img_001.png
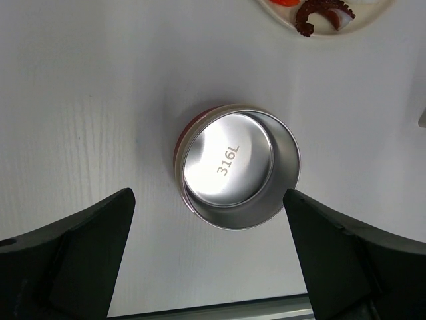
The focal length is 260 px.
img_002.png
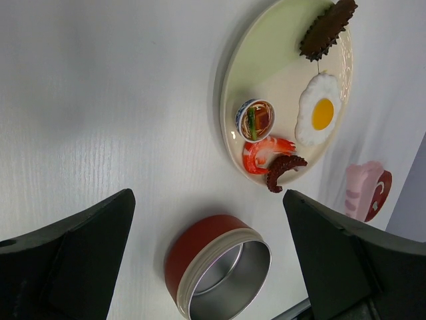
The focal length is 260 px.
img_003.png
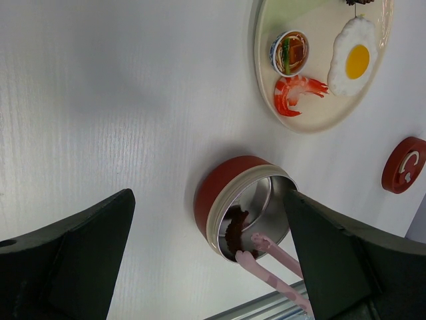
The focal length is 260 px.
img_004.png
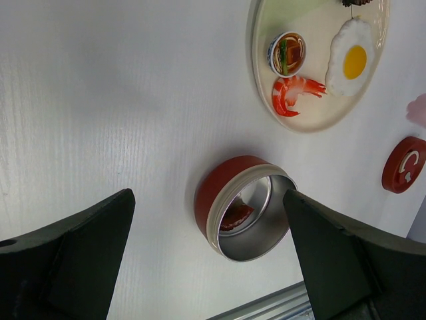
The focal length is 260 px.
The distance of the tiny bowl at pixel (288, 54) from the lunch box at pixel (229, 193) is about 14.6 centimetres.
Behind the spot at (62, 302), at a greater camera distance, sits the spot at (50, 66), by 10.7 centimetres.
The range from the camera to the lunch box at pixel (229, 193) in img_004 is 25.1 centimetres.
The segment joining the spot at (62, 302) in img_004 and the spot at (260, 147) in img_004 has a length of 26.3 centimetres.
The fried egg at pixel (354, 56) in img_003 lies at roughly 30.9 centimetres from the camera.
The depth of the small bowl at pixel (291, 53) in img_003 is 24.5 centimetres.
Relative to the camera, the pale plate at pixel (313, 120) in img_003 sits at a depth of 32.6 centimetres.
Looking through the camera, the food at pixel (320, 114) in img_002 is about 31.8 centimetres away.
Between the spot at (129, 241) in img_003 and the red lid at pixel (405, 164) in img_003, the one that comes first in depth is the spot at (129, 241) in img_003.
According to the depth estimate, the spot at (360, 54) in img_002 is 35.0 centimetres from the camera.
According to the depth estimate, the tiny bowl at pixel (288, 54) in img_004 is 25.0 centimetres from the camera.
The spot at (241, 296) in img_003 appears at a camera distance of 41.1 centimetres.
